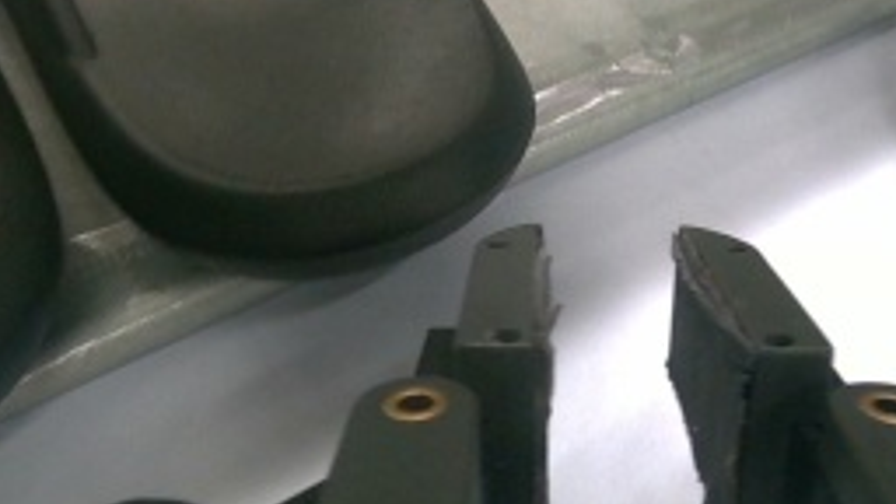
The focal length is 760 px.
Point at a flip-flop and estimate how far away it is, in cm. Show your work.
Pixel: (278, 68)
Opposite edges: (43, 80), (526, 80)
Apparent size = 526 - 43 = 483 px
True size ≈ 9.3 cm
Depth = focal length · true size / apparent size = 760 · 9.3 / 483 = 14.6 cm
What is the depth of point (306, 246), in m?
0.128
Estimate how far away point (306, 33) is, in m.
0.154
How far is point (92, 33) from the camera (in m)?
0.150
